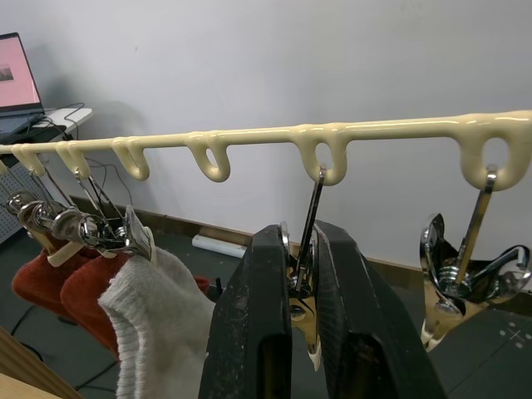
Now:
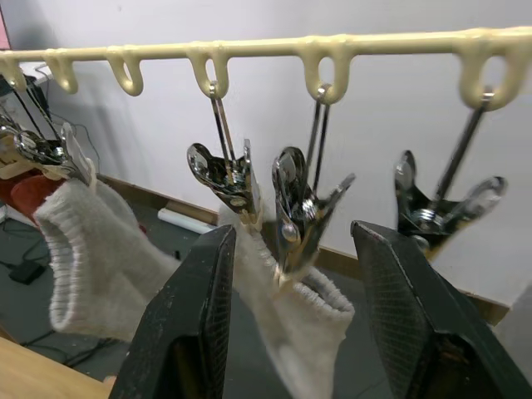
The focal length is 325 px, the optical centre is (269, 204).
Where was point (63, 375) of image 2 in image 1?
out of view
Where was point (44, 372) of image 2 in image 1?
out of view
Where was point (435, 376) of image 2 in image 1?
on the gripper
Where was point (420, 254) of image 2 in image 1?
on the gripper
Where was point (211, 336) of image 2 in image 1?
on the gripper
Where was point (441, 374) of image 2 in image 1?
on the gripper
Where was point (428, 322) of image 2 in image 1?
on the gripper
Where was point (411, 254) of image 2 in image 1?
on the gripper
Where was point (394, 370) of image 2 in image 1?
on the gripper
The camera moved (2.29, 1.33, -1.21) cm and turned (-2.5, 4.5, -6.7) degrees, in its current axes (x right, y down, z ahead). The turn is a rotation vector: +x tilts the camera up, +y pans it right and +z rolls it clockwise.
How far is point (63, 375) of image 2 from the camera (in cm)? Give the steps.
Match in image 1: out of view, so can't triangulate
Depth by eye ≈ 29.7 cm
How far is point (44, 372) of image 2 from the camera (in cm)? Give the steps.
Match in image 1: out of view, so can't triangulate
Depth by eye ≈ 29.9 cm
